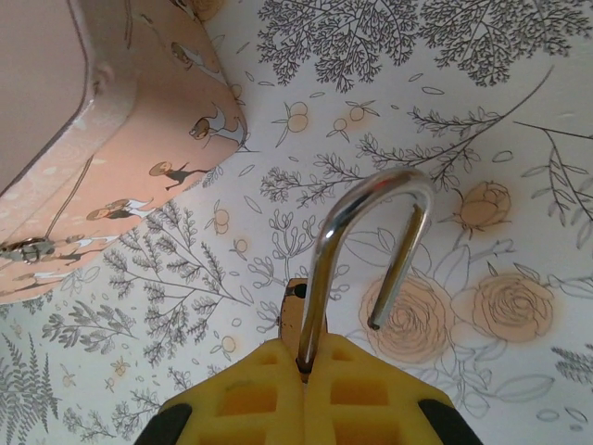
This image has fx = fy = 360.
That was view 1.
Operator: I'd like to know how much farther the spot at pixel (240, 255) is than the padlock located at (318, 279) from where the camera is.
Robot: 119 mm.
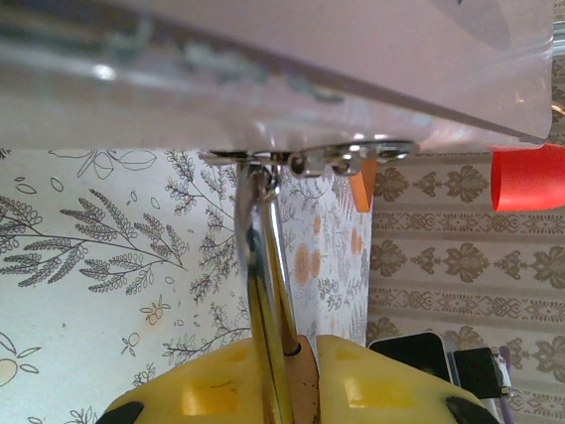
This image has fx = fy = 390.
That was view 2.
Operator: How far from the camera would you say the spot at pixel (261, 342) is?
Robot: 71 mm.
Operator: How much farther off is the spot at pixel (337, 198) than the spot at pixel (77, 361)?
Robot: 323 mm.
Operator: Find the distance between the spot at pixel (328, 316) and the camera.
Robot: 434 mm.
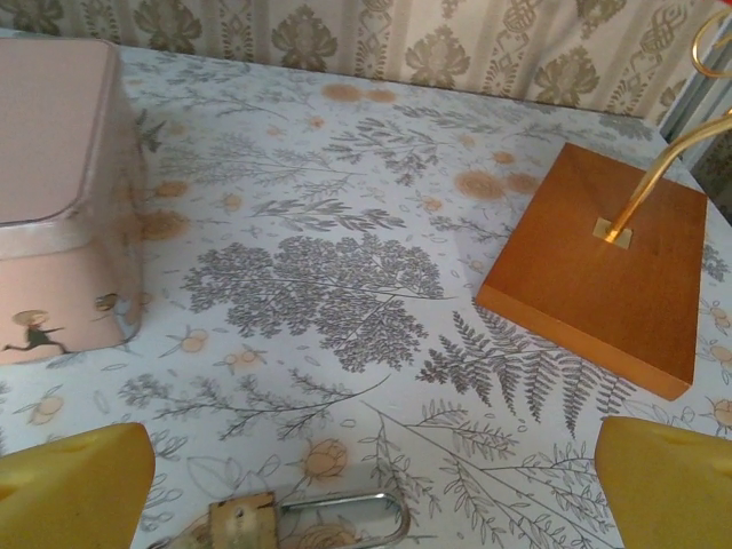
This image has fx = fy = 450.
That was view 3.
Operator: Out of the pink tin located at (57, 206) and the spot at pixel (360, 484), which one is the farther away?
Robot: The spot at pixel (360, 484).
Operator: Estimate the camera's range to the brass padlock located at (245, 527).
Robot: 169 mm.
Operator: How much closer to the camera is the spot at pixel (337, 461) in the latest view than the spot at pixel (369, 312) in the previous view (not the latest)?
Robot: 502 mm.
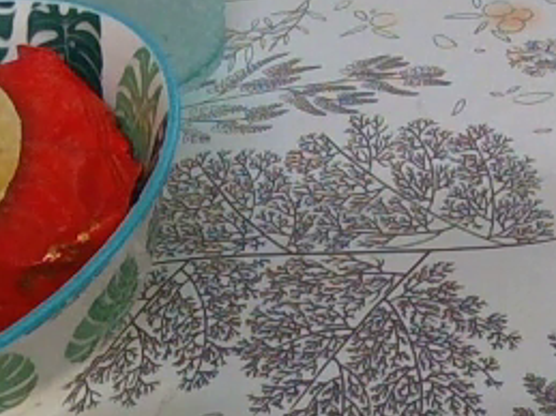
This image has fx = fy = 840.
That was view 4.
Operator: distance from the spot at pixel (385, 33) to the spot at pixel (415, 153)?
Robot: 58 mm.
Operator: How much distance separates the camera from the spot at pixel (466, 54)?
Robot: 255 mm.
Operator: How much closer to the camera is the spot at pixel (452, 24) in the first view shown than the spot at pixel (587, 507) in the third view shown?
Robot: 54 mm.
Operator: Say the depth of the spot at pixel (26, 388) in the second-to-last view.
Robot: 208 mm.
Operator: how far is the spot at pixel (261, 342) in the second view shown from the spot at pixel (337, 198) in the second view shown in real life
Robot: 396 mm.
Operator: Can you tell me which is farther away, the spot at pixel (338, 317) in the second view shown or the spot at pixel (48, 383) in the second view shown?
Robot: The spot at pixel (338, 317) in the second view shown.
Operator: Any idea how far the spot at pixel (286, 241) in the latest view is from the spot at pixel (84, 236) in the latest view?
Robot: 65 mm.
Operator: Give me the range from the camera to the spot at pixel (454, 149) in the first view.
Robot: 146 mm.
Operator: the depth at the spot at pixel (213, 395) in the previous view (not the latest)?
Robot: 216 mm.
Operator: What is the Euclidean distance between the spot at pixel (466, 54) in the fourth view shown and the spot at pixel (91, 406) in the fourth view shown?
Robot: 150 mm.
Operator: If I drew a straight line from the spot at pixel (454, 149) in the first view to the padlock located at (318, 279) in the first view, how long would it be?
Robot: 101 mm.
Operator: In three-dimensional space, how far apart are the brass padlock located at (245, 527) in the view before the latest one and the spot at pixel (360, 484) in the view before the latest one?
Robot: 52 mm.
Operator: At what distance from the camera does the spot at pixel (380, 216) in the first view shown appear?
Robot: 160 mm.
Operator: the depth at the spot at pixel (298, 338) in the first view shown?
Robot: 91 mm.
